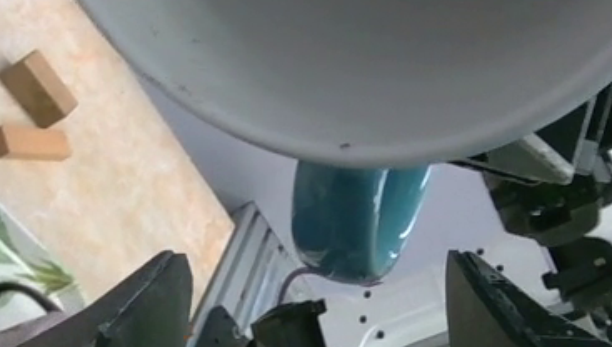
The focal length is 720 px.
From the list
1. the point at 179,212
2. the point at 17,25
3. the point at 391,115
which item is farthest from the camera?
the point at 179,212

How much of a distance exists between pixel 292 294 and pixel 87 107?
37.6 centimetres

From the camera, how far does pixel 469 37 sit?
0.107m

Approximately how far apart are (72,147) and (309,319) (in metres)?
0.271

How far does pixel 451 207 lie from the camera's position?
0.914 m

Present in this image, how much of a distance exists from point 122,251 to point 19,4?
0.846 ft

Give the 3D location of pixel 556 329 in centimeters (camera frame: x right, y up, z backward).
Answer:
(3.6, -2.2, -10.2)

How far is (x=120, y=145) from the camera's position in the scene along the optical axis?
2.452ft

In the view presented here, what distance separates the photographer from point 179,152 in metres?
0.847

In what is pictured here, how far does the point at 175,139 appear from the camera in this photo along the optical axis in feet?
2.803

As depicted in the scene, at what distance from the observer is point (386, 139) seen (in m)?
0.089

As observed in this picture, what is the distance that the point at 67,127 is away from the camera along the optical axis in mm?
679

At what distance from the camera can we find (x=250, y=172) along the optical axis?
941mm

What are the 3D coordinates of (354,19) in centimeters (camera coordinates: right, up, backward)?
(0.8, 2.5, -11.7)

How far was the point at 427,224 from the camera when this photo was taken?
92.9cm

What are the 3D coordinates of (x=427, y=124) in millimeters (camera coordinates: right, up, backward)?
(15, 6, -89)

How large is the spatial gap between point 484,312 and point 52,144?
1.894 ft

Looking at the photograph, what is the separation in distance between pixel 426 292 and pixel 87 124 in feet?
1.196

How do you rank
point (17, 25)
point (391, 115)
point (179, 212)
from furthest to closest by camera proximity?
point (179, 212) → point (17, 25) → point (391, 115)

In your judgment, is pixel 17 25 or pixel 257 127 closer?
pixel 257 127

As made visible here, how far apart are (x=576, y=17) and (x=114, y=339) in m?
0.071

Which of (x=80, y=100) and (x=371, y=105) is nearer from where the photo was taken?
(x=371, y=105)

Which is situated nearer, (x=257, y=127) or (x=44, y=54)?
(x=257, y=127)
